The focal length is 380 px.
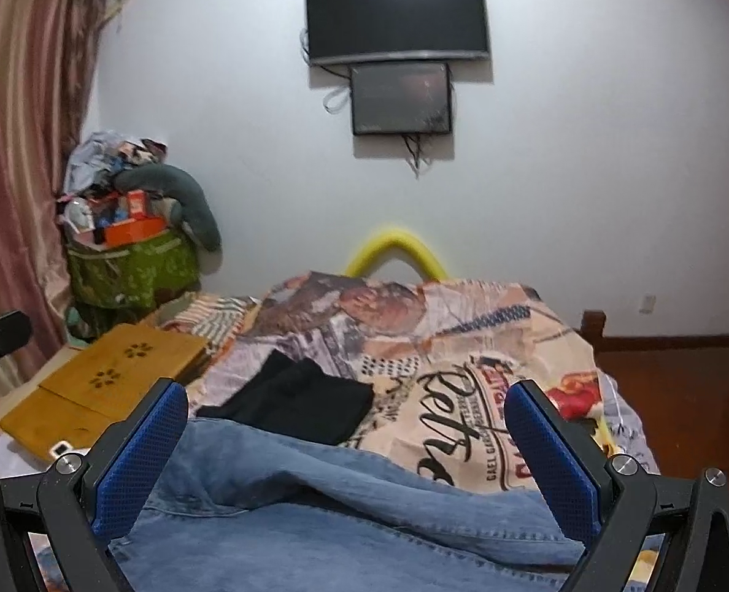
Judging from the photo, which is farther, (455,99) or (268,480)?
(455,99)

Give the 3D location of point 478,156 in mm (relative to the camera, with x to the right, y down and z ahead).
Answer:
(470, -559, 1420)

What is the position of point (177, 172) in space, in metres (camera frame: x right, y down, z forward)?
(-0.855, -0.561, 1.523)

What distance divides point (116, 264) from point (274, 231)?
753 millimetres

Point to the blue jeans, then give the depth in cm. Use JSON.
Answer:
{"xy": [331, 548], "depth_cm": 30.3}

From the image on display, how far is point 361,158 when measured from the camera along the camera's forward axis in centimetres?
151.7

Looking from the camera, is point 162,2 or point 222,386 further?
point 162,2

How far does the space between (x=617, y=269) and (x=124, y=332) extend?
75.83 inches

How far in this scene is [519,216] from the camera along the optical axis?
1478 millimetres

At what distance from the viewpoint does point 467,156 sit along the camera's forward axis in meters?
1.428

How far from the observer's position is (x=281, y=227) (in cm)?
169.5

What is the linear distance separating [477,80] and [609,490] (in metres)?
1.576

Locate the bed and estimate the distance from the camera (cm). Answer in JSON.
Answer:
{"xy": [478, 339], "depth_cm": 73.8}

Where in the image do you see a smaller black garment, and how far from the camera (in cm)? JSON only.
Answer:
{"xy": [294, 403], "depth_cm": 66.5}

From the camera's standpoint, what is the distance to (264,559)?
28.2 centimetres

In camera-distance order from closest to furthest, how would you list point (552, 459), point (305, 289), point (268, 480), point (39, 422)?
point (552, 459) → point (268, 480) → point (39, 422) → point (305, 289)

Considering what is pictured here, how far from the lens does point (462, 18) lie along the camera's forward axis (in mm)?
1151

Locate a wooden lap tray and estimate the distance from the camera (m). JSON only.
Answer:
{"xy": [110, 382], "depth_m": 0.704}

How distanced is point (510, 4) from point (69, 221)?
88.42 inches

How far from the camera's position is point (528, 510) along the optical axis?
330 millimetres

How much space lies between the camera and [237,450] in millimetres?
432
